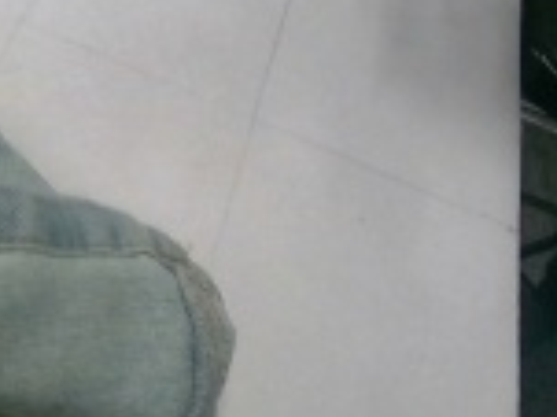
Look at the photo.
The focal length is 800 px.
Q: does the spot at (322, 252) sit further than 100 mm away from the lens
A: Yes
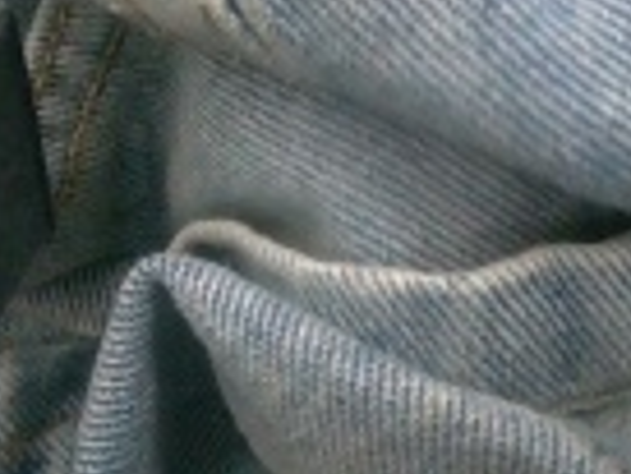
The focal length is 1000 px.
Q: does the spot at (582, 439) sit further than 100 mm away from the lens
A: No
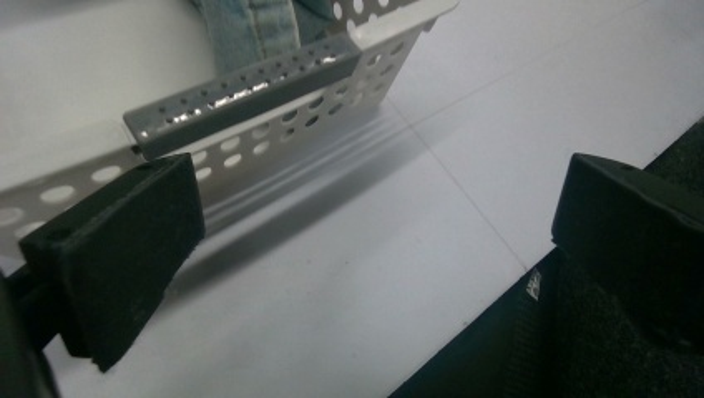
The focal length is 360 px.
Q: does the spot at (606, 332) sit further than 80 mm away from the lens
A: Yes
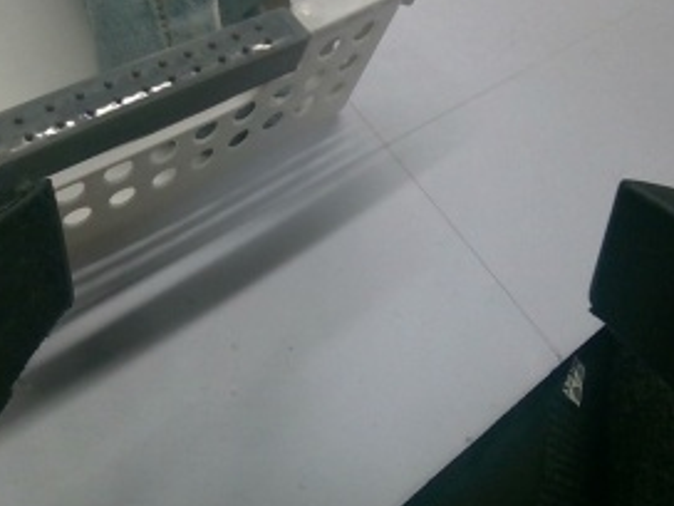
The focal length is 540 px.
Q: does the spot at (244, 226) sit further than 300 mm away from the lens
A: No
